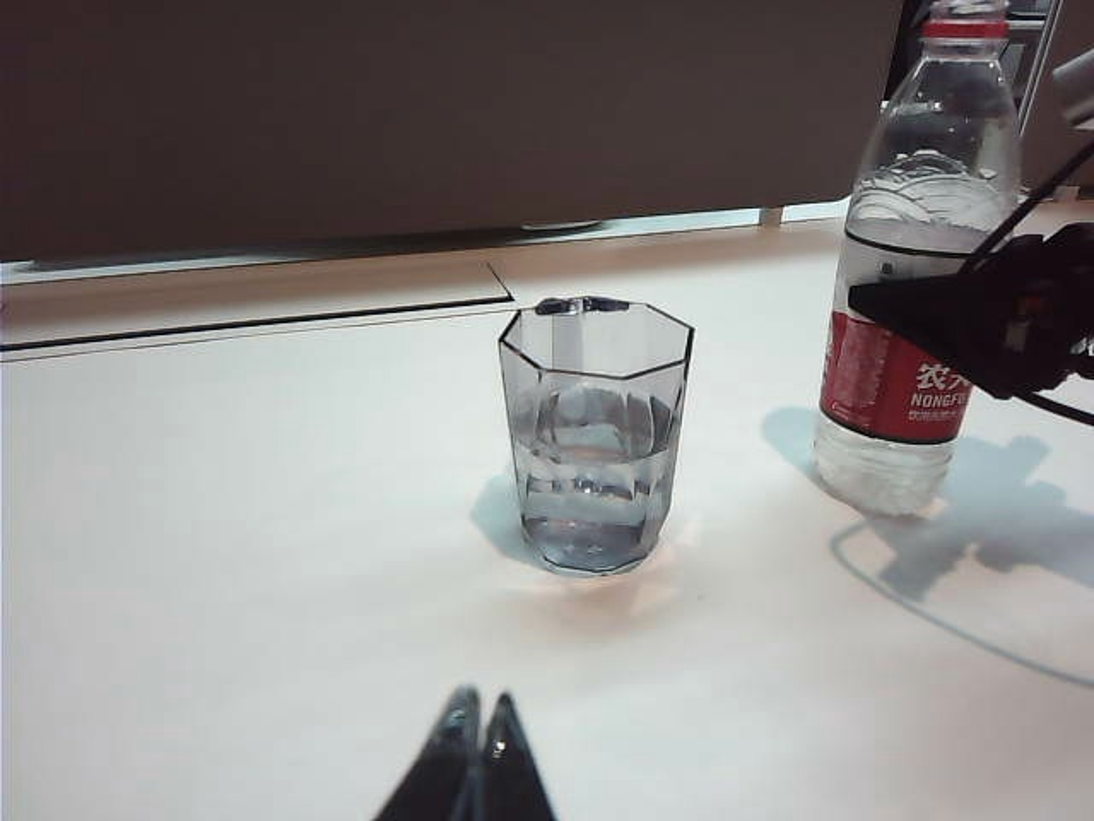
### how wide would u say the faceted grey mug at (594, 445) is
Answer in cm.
About 7.0 centimeters

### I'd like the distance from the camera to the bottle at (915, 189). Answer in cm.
About 31.7 centimeters

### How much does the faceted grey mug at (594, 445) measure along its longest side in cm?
About 12.3 centimeters

